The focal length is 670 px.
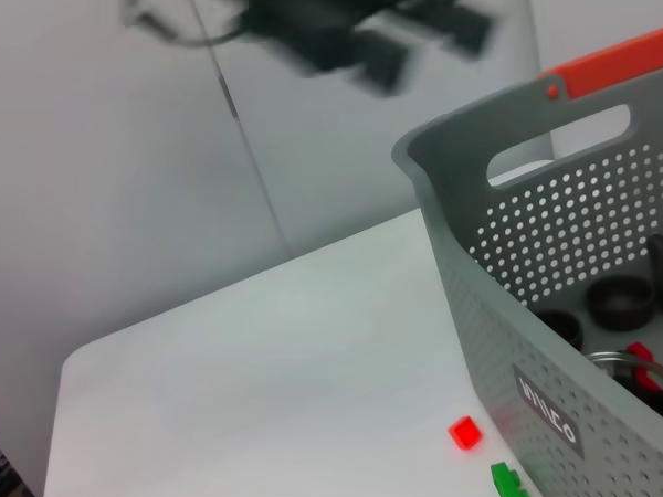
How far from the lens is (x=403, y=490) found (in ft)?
1.41

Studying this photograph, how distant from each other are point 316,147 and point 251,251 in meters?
0.14

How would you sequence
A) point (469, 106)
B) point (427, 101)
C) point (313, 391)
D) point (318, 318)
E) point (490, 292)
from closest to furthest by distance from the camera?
point (490, 292) → point (469, 106) → point (313, 391) → point (318, 318) → point (427, 101)

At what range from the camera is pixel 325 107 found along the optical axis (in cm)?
72.3

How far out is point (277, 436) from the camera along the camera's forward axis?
511 millimetres

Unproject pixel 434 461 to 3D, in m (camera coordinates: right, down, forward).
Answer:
(0.068, 0.141, 0.442)

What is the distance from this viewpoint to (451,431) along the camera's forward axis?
0.44 meters

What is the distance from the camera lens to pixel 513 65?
0.75 meters

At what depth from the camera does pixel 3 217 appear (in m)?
0.69

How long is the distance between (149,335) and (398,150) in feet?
1.35

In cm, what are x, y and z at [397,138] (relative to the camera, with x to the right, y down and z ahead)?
(7.4, -12.4, 75.7)

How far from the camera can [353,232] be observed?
79.4 centimetres

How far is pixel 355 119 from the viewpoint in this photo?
0.74 m

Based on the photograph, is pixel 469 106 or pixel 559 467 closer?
pixel 559 467

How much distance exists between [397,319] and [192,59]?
32.8cm

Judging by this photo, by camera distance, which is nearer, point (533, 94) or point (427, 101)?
point (533, 94)

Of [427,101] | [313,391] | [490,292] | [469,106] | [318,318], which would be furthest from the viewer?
[427,101]

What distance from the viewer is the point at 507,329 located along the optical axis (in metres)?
0.31

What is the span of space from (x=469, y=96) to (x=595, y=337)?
36.0 cm

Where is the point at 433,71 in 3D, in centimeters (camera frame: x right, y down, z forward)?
(11.1, -19.3, 73.3)

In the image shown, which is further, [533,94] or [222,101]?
[222,101]

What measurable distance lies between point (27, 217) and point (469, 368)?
1.594 ft

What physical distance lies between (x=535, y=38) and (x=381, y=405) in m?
0.46
